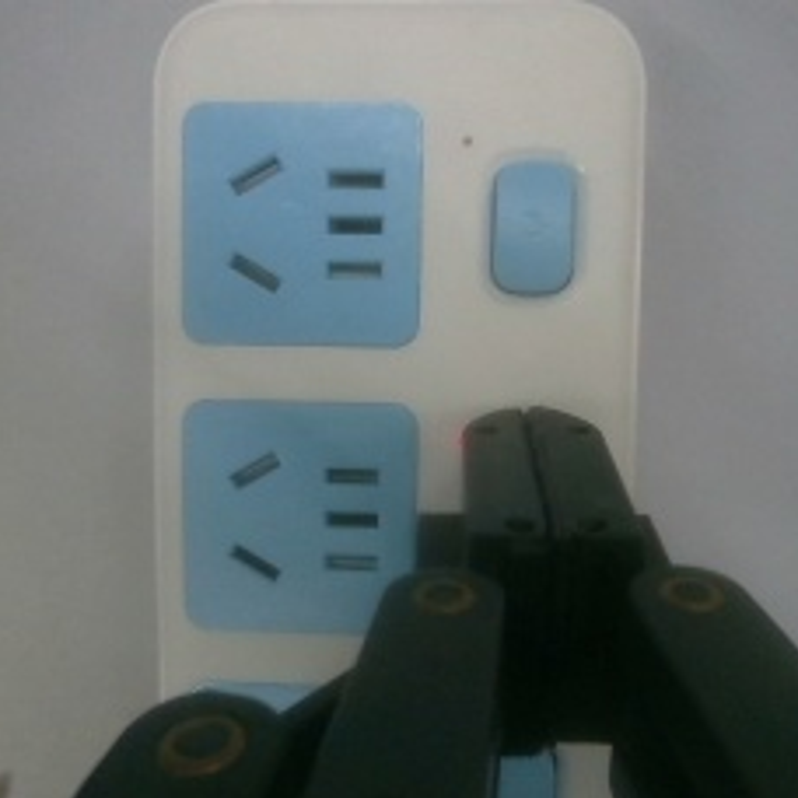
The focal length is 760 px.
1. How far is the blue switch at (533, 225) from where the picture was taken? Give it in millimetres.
The camera is 105 millimetres from the blue switch at (533, 225).
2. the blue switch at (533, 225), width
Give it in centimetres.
Best guess: 1.2 centimetres.
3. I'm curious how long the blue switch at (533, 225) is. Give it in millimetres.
19 millimetres or so.
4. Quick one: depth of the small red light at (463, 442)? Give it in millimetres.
Approximately 108 millimetres.
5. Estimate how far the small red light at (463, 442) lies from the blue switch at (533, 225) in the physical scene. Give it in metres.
Best guess: 0.032 metres.
